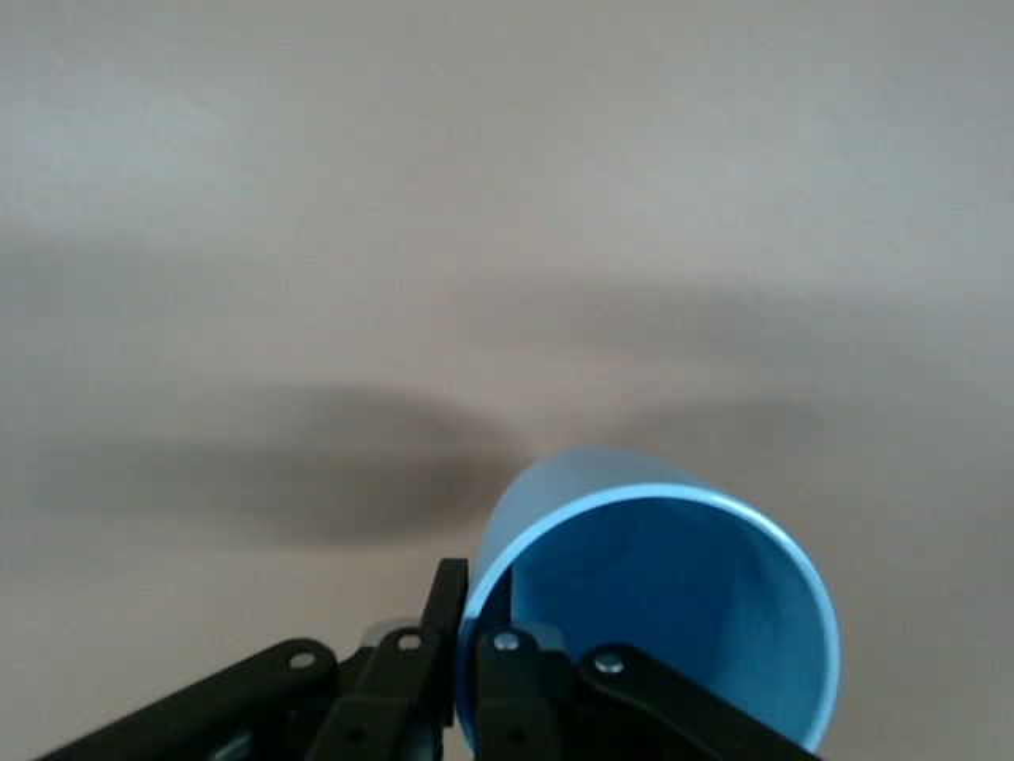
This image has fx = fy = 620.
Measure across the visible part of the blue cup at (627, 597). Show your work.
Actual size ≈ 7.5 cm
Endpoints: (469, 595), (830, 601)
Size in the image = √((830 - 469)² + (601 - 595)²) = 361 px
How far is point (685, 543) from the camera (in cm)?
19.7
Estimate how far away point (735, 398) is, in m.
0.294
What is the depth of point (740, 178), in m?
0.267
